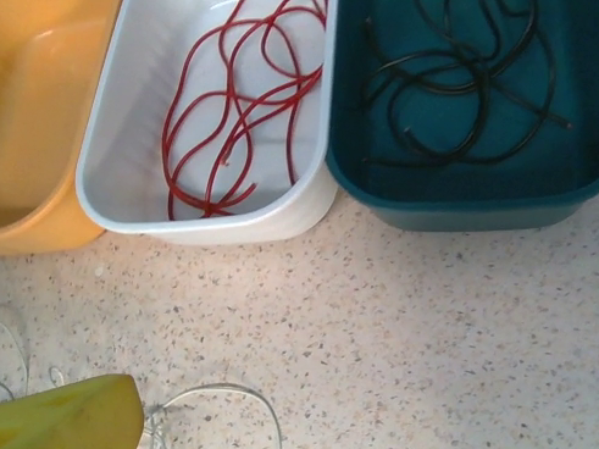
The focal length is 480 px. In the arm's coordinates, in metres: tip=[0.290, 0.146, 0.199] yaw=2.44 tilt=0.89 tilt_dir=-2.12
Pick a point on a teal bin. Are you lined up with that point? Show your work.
Teal bin: pixel (565, 167)
Spot straight below the gripper: (440, 421)
Gap right in the image ≈ 0.087 m
Gap up in the image ≈ 0.145 m
Image right, in the arm's axes = (cos(yaw), sin(yaw)) = (cos(2.44), sin(2.44)) = (-0.764, 0.645)
Image up, in the arm's axes = (-sin(yaw), cos(yaw)) = (-0.645, -0.764)
Move = gap right × image right + gap up × image up = 0.087 × (-0.764, 0.645) + 0.145 × (-0.645, -0.764) = (-0.160, -0.055) m
Goal = tip + move = (0.290, 0.146) + (-0.160, -0.055) = (0.130, 0.091) m
Length of the move = √((-0.160)² + (-0.055)²) = 0.169 m
Lined up (within 0.02 m)? 0.169 ≥ 0.02, so no
